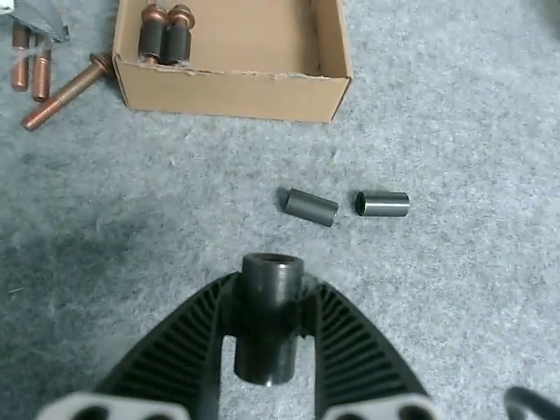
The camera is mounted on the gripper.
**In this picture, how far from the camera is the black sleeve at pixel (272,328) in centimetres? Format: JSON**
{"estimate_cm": 10.7}

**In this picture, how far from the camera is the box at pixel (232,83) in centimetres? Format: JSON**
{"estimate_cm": 26.0}

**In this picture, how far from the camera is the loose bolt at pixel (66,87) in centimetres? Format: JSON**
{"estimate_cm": 26.7}

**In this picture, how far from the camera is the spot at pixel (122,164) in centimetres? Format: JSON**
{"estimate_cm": 26.3}

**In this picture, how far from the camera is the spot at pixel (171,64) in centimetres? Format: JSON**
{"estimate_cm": 28.9}

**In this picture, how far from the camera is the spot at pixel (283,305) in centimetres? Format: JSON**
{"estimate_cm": 10.6}

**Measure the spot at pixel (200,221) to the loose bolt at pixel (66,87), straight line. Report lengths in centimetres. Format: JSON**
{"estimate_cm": 12.9}

